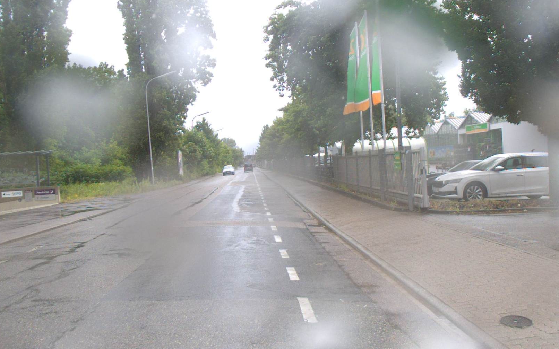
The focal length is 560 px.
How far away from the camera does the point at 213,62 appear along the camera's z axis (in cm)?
6514

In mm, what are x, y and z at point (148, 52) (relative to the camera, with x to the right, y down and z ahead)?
(-14030, -12418, 59615)

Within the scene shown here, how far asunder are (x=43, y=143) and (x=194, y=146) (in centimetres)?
2016

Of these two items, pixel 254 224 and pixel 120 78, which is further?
pixel 120 78

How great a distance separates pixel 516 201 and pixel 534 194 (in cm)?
159

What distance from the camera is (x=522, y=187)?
56.2 feet

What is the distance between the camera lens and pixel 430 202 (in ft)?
55.8

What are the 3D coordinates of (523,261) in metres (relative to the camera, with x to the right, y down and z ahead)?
(3.37, 1.15, 7.78)

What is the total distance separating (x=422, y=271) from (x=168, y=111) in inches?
2158

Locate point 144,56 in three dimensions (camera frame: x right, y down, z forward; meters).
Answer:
(-15.02, -12.52, 62.12)

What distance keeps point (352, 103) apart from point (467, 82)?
8.34 m

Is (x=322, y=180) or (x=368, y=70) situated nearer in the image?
(x=368, y=70)

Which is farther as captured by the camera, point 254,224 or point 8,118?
point 8,118

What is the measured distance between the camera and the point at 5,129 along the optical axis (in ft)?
216

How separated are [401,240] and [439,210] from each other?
13.6ft

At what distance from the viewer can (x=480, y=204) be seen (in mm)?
15376

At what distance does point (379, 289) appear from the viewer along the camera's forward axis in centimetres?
713

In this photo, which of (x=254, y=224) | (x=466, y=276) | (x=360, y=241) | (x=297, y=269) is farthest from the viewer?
(x=254, y=224)

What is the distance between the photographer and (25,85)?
61.4 m

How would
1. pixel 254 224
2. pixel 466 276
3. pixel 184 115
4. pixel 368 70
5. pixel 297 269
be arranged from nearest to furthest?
pixel 466 276 < pixel 297 269 < pixel 254 224 < pixel 368 70 < pixel 184 115

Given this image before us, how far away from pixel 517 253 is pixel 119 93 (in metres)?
56.5

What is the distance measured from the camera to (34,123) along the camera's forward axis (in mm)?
60604

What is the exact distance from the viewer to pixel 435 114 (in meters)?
27.5
